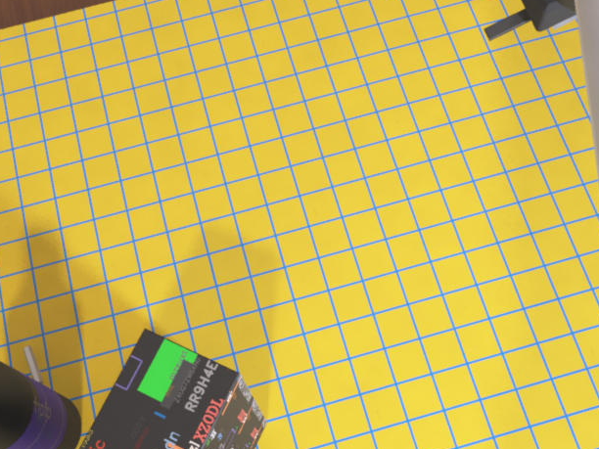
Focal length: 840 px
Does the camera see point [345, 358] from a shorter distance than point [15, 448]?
no

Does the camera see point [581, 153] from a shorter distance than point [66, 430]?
no

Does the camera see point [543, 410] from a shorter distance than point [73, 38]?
yes

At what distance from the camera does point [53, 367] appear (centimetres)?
The depth is 68.5 cm.

